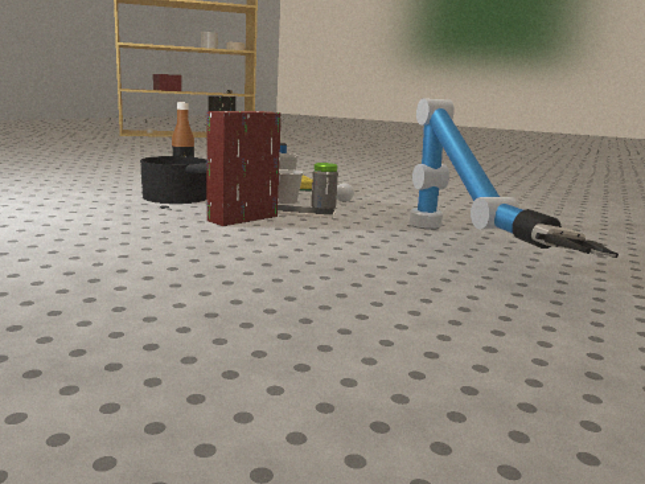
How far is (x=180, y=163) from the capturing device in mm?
1430

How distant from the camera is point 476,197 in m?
0.970

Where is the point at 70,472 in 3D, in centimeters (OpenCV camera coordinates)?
(-18.7, 17.0, 39.2)

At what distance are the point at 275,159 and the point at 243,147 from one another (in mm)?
95

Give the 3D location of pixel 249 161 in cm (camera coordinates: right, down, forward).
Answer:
(-15.4, -16.8, 112.7)

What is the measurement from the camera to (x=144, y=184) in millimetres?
1308

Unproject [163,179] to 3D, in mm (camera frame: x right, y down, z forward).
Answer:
(-381, -151, 1276)

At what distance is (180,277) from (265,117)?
462mm

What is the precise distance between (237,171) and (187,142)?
16.74 inches

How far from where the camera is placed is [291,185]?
4.441 ft

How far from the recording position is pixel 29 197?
1275 mm

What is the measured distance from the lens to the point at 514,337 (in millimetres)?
675

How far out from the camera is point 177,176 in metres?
1.278

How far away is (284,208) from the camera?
1.281 m

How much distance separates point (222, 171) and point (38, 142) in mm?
1714

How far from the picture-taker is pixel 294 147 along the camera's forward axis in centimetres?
271.5

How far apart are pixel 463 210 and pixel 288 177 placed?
456 mm

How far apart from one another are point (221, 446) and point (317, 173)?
92.5 cm

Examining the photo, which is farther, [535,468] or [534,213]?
[534,213]
